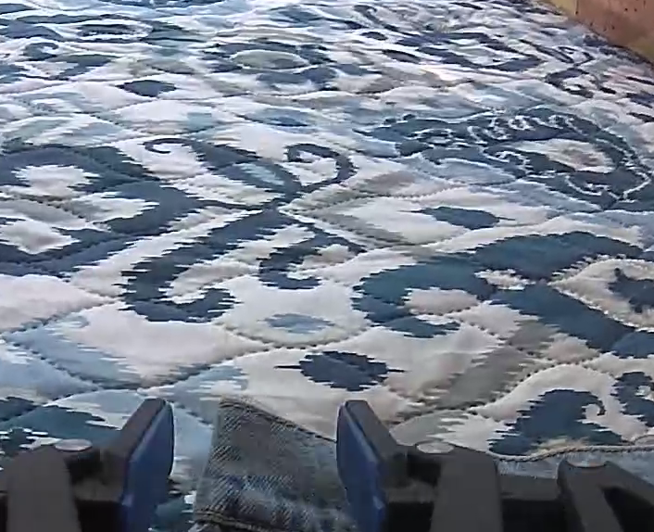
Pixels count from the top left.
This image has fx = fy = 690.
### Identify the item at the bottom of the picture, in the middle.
It is a piece of faded blue denim, with a stitched edge.

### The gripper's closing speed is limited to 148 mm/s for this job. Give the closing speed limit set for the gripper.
The closing speed limit is 148 mm/s.

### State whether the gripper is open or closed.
The gripper is open.

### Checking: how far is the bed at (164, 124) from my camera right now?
36.7 centimeters

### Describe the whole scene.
A quilted cover with a blue, white and grey pattern of swirls fills most of the view. Dark gripper parts with blue pads reach in from the bottom edge, and some denim fabric lies near them. A brownish surface shows in the top right corner.

